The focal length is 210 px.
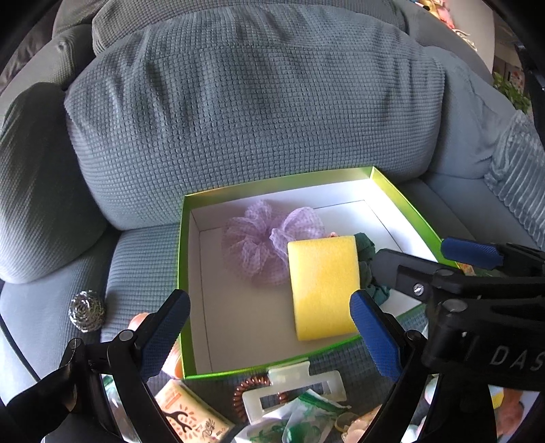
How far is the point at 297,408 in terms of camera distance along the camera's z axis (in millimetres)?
105

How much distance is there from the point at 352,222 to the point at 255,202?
14.2 centimetres

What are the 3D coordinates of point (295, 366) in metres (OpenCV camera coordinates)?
(0.020, 0.106, 0.141)

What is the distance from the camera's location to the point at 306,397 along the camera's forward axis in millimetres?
111

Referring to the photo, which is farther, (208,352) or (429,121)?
(429,121)

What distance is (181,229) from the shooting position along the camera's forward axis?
0.204 m

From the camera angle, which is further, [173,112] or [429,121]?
[429,121]

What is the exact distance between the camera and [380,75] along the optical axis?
0.202m

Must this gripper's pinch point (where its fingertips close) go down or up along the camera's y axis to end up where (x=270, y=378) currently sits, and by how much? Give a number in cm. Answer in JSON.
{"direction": "down", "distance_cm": 8.3}

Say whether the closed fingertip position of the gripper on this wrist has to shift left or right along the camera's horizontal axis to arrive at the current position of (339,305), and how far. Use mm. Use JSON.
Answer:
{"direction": "right", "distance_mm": 61}

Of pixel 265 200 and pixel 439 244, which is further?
pixel 265 200

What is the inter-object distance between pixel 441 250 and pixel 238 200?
23.4cm

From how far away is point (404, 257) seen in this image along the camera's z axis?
82 mm

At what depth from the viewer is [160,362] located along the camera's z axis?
0.068 m

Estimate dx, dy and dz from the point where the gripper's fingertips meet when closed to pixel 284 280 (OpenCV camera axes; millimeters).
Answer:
(15, 15, 85)

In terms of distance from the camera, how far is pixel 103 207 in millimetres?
247

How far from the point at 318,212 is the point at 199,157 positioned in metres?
0.185

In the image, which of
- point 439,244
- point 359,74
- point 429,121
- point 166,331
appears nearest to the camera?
point 166,331

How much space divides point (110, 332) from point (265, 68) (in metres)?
0.379

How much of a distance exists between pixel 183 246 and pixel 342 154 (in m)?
0.222

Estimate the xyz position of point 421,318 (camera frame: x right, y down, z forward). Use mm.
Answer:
(175, 99, 183)

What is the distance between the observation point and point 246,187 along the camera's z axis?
255 millimetres

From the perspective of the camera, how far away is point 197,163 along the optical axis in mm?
216

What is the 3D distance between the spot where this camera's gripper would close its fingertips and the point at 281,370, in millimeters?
74

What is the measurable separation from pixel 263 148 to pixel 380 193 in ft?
0.590

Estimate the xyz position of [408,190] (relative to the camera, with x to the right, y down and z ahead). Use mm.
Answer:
(278, -86, 350)

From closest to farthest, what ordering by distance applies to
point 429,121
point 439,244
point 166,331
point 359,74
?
point 166,331 < point 439,244 < point 359,74 < point 429,121
